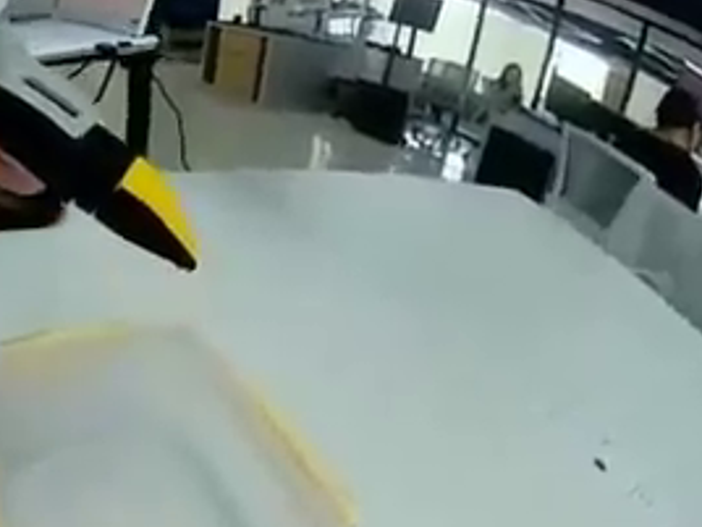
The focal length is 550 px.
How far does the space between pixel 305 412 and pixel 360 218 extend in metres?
0.338

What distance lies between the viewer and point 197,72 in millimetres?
5361

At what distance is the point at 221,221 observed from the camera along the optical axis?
1.664 feet

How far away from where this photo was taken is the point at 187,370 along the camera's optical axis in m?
0.308

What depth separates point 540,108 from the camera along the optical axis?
4.606 metres

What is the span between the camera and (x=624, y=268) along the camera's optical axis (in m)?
0.897

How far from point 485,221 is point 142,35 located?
496 millimetres

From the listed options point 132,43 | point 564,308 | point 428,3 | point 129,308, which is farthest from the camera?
point 428,3

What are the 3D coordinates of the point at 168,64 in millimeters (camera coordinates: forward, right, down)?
(5300, -1670, -2153)

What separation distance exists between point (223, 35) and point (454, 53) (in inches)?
84.45

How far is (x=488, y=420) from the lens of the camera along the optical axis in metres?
0.361

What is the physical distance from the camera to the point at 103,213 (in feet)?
0.655

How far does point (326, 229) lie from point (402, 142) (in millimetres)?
4466

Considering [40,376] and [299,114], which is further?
[299,114]

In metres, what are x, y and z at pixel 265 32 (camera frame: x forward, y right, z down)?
(4.443, -0.557, -2.002)

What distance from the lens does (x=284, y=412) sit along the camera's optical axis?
301 millimetres

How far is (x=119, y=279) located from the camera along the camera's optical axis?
1.236ft

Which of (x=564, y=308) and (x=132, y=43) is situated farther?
(x=564, y=308)

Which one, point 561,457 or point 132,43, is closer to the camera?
point 561,457

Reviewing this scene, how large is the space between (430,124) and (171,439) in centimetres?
527.1

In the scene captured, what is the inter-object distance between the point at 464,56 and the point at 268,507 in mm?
5528

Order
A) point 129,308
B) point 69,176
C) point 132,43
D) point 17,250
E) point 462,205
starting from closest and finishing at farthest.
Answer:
point 69,176, point 129,308, point 17,250, point 132,43, point 462,205

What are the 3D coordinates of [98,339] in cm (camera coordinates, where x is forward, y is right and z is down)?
(31.0, -15.3, 4.3)
